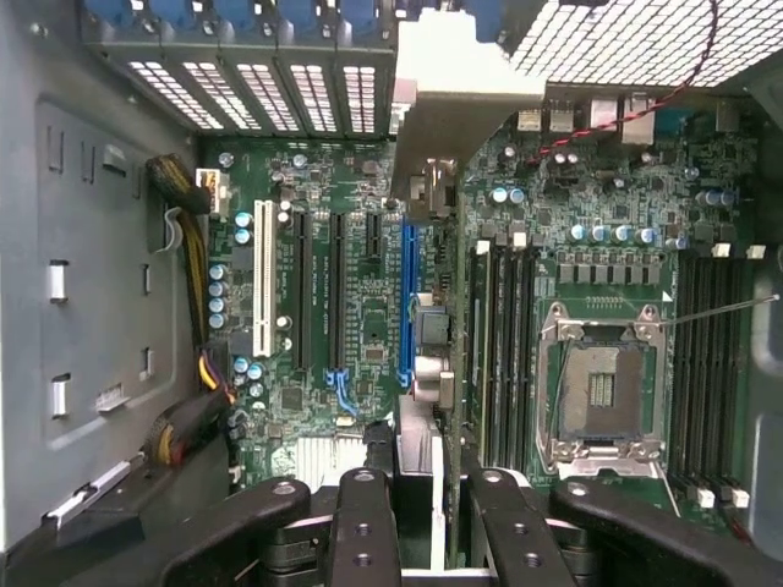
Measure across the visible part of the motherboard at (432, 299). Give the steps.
Real size ≈ 31.8 cm
Opposite edges: (212, 280), (747, 327)
Apparent size = √((747 − 212)² + (327 − 280)²) = 537 px
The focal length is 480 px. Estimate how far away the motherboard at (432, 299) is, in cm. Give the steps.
Distance = focal length × real size ÷ apparent size = 480 × 31.8 ÷ 537 = 28.4 cm
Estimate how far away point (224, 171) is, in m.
0.27
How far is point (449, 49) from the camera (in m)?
0.09
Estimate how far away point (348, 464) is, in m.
0.28
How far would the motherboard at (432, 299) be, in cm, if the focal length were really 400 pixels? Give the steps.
Distance = focal length × real size ÷ apparent size = 400 × 31.8 ÷ 537 = 23.7 cm
